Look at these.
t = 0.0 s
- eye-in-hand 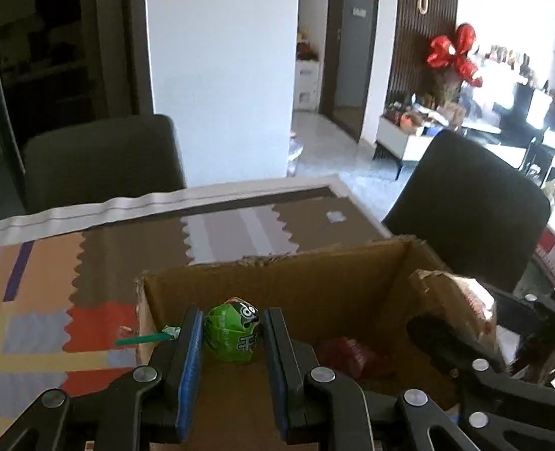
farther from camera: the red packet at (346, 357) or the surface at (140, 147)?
surface at (140, 147)
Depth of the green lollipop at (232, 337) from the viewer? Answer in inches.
4.3
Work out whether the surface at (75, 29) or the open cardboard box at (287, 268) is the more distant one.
surface at (75, 29)
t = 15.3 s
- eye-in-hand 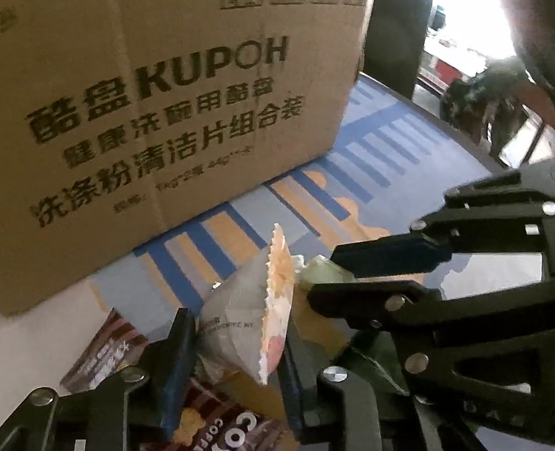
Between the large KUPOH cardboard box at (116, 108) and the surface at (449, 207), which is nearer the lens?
large KUPOH cardboard box at (116, 108)
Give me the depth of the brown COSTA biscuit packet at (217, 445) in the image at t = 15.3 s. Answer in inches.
3.8
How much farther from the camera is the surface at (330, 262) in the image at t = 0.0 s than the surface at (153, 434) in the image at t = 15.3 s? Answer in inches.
6.9
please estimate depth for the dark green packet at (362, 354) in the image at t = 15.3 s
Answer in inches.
4.7
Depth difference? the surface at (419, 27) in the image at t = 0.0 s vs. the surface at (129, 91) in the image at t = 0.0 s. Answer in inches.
29.2
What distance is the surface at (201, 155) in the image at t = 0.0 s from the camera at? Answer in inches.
51.9
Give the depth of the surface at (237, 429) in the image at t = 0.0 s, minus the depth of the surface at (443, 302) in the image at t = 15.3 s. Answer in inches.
5.9
